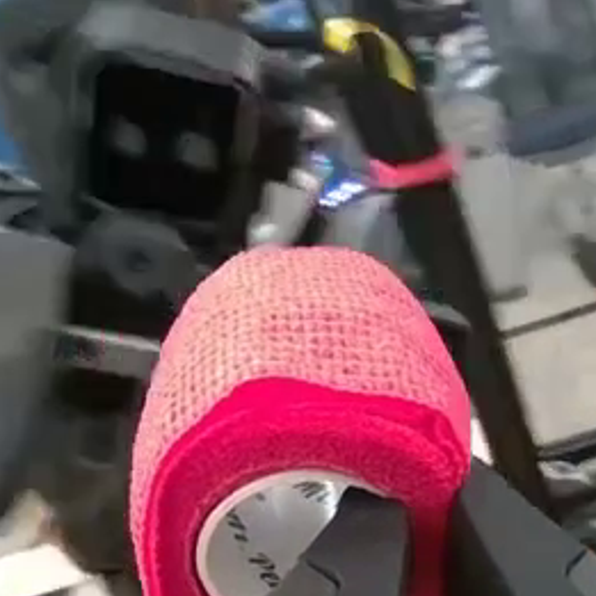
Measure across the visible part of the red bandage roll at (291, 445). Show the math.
Actual span ≈ 4.6 cm
Opposite edges: (136, 437), (469, 456)
Apparent span = √((469 − 136)² + (456 − 437)²) = 334 px
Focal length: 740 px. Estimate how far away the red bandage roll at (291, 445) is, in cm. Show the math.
Depth = focal length × actual span / apparent span = 740 × 4.6 / 334 = 10.2 cm
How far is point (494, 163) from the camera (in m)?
3.04
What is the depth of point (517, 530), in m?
0.08
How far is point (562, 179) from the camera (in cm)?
326.2
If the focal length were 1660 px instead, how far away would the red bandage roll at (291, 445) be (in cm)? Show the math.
Depth = focal length × actual span / apparent span = 1660 × 4.6 / 334 = 22.9 cm
